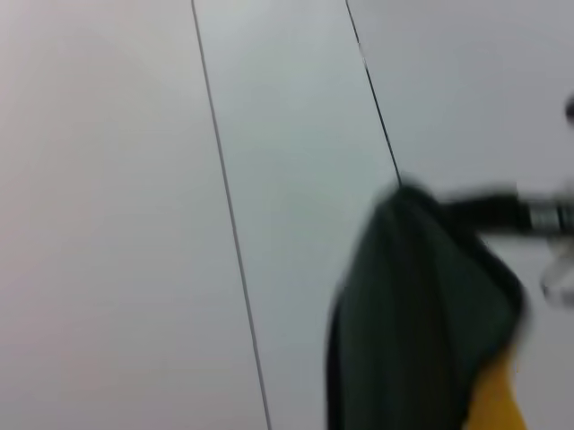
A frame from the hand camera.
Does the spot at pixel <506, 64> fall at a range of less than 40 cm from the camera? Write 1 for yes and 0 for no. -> 0
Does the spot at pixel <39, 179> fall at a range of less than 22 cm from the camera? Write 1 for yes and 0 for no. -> 0
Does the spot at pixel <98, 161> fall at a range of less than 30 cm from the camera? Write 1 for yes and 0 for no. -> 0
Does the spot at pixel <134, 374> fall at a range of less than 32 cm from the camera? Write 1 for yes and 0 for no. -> 0
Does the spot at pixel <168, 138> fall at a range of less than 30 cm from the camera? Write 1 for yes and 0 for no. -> 0
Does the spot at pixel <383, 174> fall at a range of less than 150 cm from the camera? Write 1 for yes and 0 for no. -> 1
